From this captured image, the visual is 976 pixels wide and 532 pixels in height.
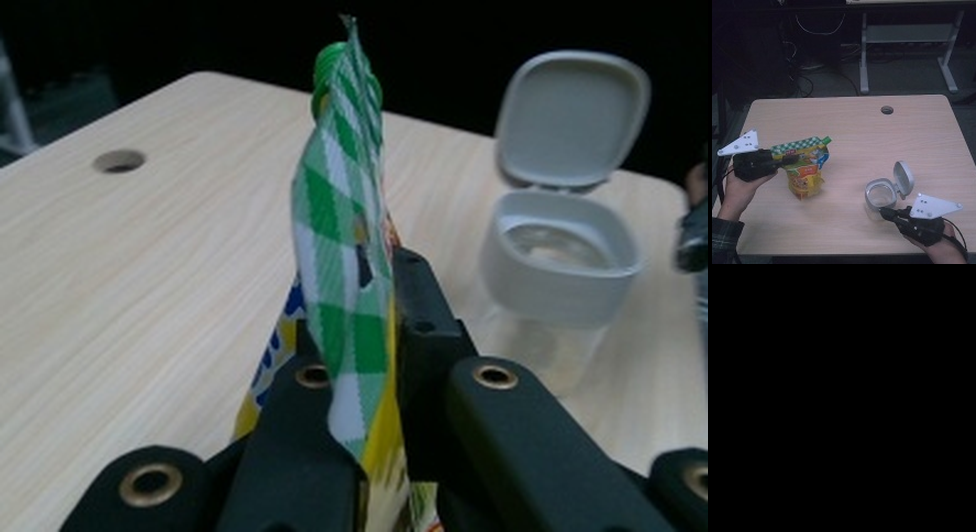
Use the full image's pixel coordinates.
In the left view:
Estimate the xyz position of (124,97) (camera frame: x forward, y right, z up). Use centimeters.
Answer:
(159.0, -70.7, 51.7)

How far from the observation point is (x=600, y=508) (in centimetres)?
5.1

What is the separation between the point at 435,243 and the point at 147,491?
0.407 metres

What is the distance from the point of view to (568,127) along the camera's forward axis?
12.43 inches

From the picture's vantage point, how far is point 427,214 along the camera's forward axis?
483 millimetres

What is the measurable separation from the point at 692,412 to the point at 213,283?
1.065 feet

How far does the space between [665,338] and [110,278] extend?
0.401 m

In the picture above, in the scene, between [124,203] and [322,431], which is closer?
[322,431]

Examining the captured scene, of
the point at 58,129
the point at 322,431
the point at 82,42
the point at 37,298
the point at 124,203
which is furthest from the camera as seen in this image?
the point at 82,42

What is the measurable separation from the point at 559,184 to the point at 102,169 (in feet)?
1.334

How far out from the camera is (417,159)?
0.561 m

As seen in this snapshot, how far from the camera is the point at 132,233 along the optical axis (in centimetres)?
42.7

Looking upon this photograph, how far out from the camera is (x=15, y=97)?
1679 millimetres

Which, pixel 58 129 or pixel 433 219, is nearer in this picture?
pixel 433 219

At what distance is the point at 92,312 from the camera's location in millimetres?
357

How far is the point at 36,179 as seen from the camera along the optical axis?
47.8 cm

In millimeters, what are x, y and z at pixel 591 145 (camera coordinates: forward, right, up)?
(319, 138, 71)
